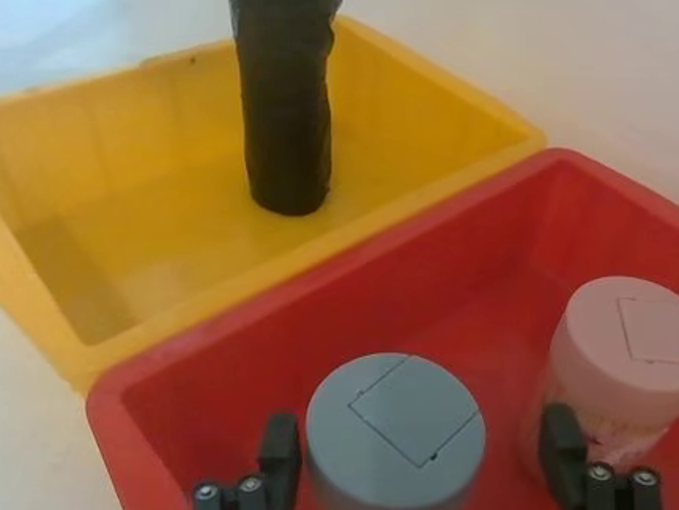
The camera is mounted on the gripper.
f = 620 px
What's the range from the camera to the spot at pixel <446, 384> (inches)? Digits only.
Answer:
7.1
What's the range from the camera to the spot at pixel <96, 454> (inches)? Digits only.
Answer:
10.4
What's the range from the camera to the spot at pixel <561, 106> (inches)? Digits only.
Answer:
14.7
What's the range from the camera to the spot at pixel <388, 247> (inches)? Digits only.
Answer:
10.2
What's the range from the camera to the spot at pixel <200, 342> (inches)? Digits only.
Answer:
8.6
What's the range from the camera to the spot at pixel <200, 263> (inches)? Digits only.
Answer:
13.9
